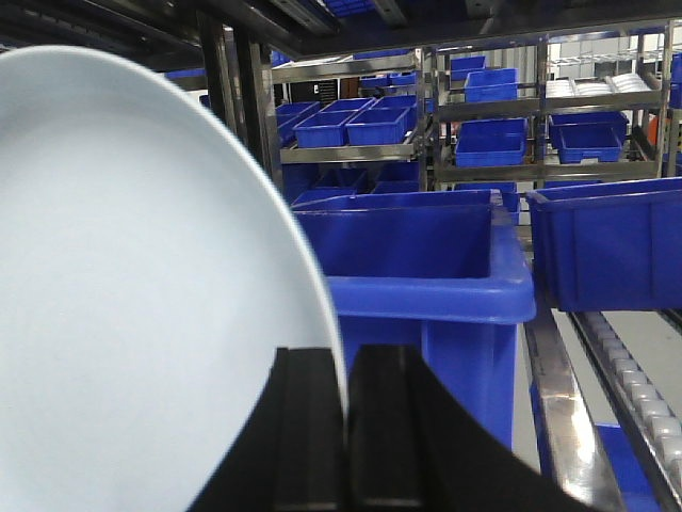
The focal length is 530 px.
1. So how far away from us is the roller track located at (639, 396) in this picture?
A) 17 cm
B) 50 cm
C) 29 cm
B
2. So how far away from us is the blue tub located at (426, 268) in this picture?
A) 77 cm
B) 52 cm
A
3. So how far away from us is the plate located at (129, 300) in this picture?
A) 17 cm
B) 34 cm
A
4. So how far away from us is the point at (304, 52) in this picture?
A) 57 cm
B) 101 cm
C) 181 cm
B
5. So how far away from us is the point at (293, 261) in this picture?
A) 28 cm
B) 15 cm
B
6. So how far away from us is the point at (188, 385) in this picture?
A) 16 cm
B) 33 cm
A
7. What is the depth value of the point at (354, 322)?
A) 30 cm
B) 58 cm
A
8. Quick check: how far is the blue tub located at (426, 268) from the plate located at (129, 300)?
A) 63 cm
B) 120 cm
A
